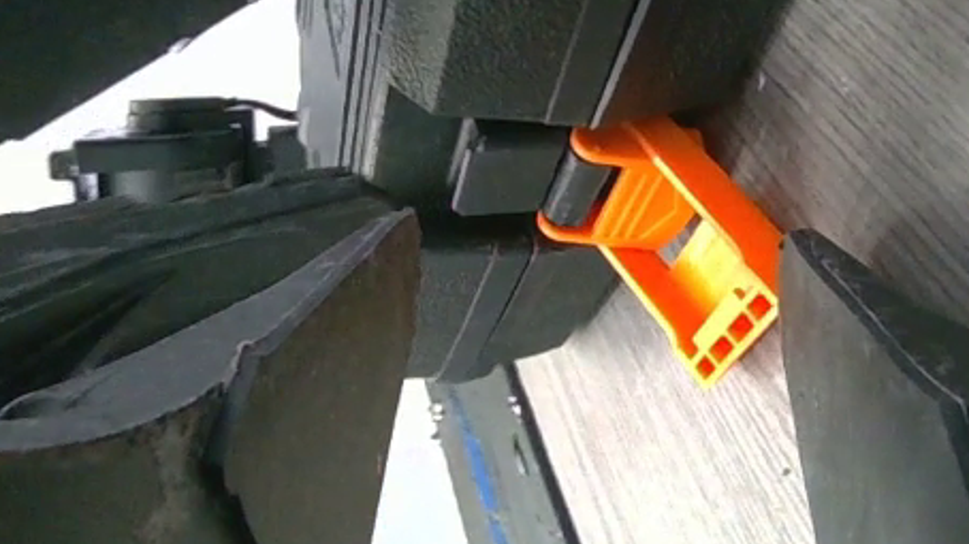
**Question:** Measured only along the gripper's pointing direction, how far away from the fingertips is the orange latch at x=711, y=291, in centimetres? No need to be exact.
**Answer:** 1 cm

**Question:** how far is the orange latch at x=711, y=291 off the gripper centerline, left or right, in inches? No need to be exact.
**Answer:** Right: 1 in

